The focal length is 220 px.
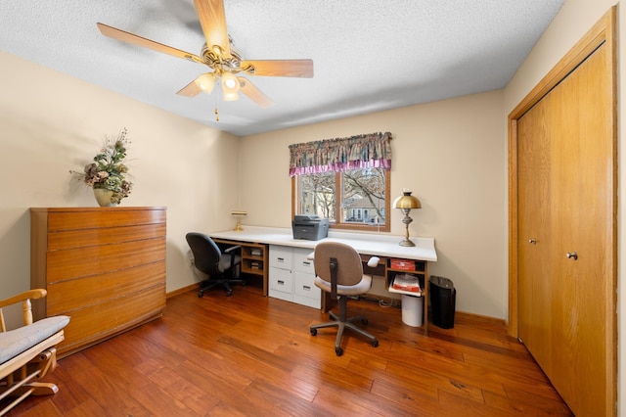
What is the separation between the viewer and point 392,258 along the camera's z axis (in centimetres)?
216

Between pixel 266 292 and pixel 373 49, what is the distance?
286cm

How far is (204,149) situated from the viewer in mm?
3332

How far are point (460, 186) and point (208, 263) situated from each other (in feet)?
10.2

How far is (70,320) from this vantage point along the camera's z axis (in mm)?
1739

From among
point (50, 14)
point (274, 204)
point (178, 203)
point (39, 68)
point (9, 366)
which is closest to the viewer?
point (9, 366)

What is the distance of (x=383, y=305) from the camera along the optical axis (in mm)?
2629

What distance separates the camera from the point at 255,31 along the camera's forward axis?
59.5 inches

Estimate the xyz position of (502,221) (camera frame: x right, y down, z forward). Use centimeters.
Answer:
(194, 14, 224)

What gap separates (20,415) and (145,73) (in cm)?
255

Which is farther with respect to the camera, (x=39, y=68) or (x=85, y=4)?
(x=39, y=68)

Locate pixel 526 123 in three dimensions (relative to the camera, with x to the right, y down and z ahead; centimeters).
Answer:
(179, -71, 182)

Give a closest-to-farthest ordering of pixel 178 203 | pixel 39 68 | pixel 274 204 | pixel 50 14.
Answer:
pixel 50 14, pixel 39 68, pixel 178 203, pixel 274 204

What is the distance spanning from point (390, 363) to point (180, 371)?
5.19 feet

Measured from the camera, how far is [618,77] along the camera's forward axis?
932 millimetres

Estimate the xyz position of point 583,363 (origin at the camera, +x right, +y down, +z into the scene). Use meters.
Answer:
(1.45, 0.83, 1.17)

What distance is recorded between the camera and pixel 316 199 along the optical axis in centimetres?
339

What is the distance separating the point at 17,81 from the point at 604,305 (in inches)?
163

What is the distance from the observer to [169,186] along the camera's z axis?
2898mm

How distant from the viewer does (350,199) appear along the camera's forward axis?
10.2ft

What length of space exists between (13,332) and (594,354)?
323 cm

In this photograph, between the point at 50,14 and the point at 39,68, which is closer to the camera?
the point at 50,14

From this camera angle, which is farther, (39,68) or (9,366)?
(39,68)
